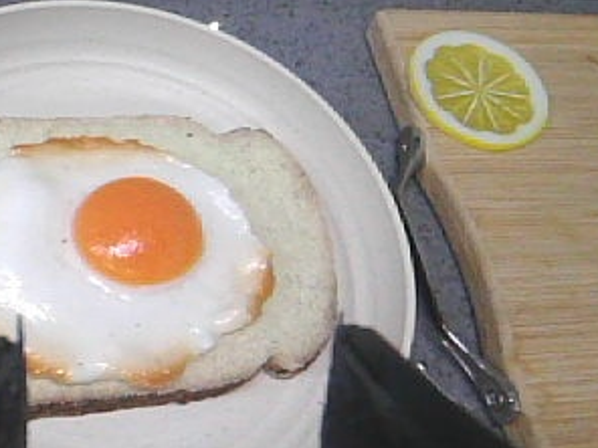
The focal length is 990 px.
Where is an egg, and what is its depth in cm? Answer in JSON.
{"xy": [104, 247], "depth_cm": 31.0}
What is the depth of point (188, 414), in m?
0.31
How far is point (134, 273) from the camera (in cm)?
30.8
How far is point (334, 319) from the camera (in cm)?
32.7
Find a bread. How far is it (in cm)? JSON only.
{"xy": [283, 340], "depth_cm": 31.7}
